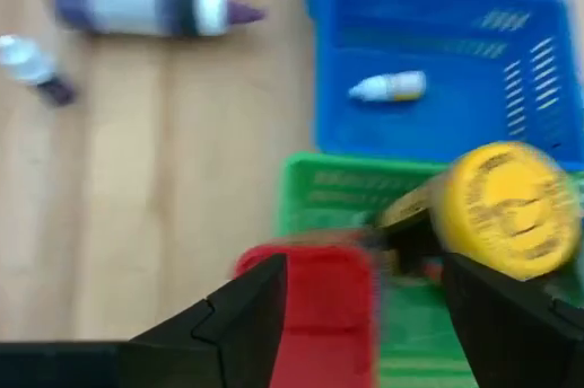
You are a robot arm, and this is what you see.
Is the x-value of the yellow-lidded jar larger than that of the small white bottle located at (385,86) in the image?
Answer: yes
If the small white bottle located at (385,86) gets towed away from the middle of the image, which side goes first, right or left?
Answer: right
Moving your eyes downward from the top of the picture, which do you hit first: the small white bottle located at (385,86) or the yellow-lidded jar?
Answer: the small white bottle
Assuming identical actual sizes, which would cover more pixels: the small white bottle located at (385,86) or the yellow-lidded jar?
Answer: the yellow-lidded jar
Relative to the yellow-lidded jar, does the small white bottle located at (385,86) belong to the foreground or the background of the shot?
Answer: the background
